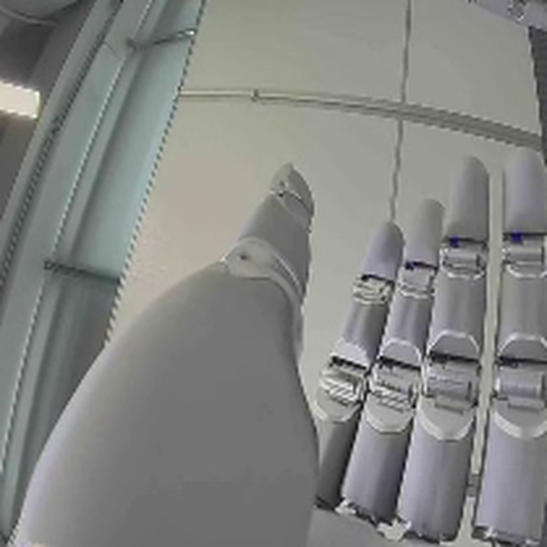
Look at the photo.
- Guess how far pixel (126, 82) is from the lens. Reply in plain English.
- About 1.76 m from the camera.
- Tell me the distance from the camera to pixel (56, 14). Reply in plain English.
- About 1.59 m from the camera.
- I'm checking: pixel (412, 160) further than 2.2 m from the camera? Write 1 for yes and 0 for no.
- 0
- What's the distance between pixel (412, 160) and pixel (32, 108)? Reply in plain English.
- The distance is about 1.44 m.
